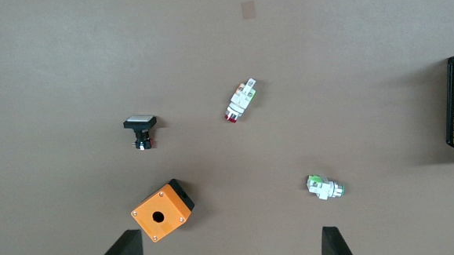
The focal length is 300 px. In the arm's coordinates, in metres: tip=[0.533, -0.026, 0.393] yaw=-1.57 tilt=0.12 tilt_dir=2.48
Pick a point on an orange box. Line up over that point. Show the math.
Orange box: pixel (166, 210)
Where the gripper would land: (263, 114)
Gap right in the image ≈ -0.170 m
Gap up in the image ≈ -0.159 m
Image right, in the arm's axes = (cos(yaw), sin(yaw)) = (cos(-1.57), sin(-1.57)) = (0.001, -1.000)
Image up, in the arm's axes = (-sin(yaw), cos(yaw)) = (1.000, 0.001)
Move = gap right × image right + gap up × image up = -0.170 × (0.001, -1.000) + (-0.159) × (1.000, 0.001) = (-0.159, 0.170) m
New position = tip + move = (0.533, -0.026) + (-0.159, 0.170) = (0.374, 0.144) m
Length of the move = √((-0.159)² + 0.170²) = 0.233 m
Already lined up (within 0.02 m)? 0.233 ≥ 0.02, so no
